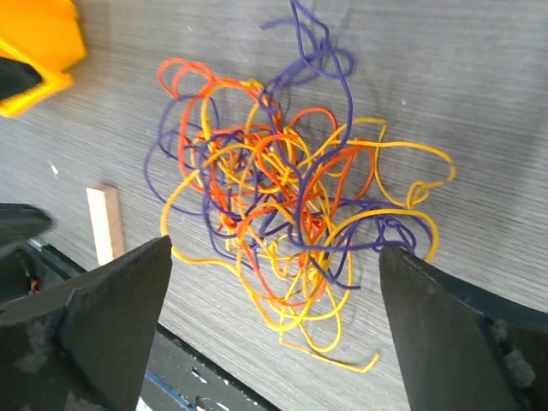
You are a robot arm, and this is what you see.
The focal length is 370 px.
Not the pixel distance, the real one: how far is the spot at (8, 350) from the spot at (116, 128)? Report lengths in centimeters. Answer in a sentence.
The direct distance between the spot at (8, 350) and the spot at (116, 128) works out to 27.6 cm.
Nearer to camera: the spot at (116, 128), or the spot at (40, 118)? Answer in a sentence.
Of the spot at (116, 128) and the spot at (40, 118), the camera is closer to the spot at (116, 128).
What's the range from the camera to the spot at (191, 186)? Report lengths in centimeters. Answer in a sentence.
In this image, the depth of the spot at (191, 186) is roughly 27.3 cm.
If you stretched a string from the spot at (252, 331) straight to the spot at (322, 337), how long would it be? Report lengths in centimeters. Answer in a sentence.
The spot at (252, 331) and the spot at (322, 337) sit about 6.1 cm from each other.
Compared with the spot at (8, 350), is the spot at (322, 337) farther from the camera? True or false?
true
